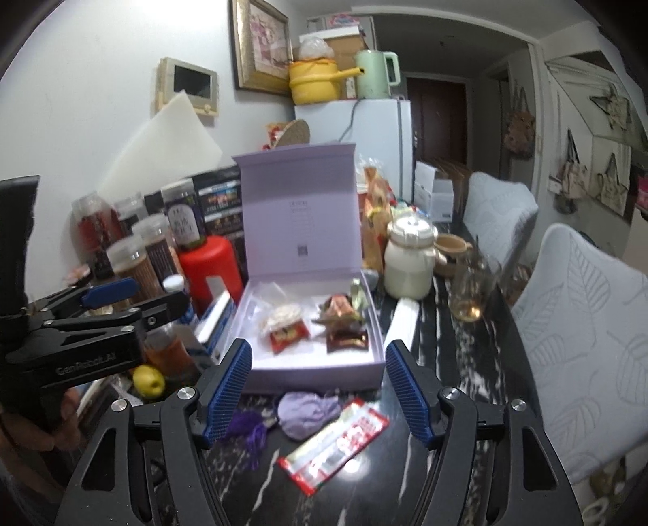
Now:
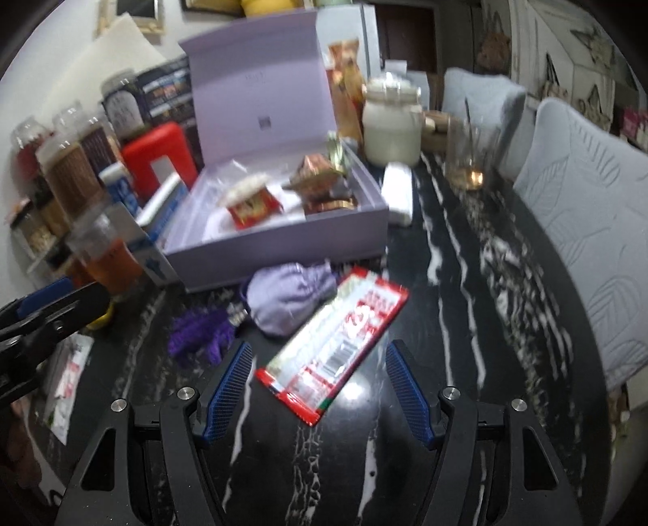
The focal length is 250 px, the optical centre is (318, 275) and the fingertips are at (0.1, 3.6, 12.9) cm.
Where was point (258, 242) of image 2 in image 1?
[290, 374]
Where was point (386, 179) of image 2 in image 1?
[396, 316]
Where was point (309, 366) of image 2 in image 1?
[313, 462]
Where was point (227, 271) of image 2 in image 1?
[264, 385]
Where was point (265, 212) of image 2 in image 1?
[296, 337]
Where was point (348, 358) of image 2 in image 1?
[339, 460]
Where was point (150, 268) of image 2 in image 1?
[202, 367]
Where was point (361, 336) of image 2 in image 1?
[350, 448]
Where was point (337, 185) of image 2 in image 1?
[355, 324]
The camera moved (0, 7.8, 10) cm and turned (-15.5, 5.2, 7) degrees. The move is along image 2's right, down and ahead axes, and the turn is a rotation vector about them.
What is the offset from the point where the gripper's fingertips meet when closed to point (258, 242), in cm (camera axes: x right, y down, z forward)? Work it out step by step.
In image 1: (290, 374)
Lens distortion: too large to triangulate
Estimated depth ≈ 21.8 cm
Right of the camera ≈ -5.4 cm
Down from the camera ≈ -3.0 cm
Offset = (right, down, depth) - fingertips = (-5.4, -3.0, 21.8) - (0.1, 3.6, 12.9) = (-5.5, -6.6, 8.9) cm
Between the fingers? no
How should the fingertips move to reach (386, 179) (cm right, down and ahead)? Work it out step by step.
In image 1: (396, 316)
Lens distortion: too large to triangulate
Estimated depth ≈ 31.7 cm
Right of the camera ≈ 9.3 cm
Down from the camera ≈ -13.2 cm
Offset = (right, down, depth) - fingertips = (9.3, -13.2, 31.7) - (0.1, 3.6, 12.9) = (9.2, -16.8, 18.8) cm
Between the fingers? no
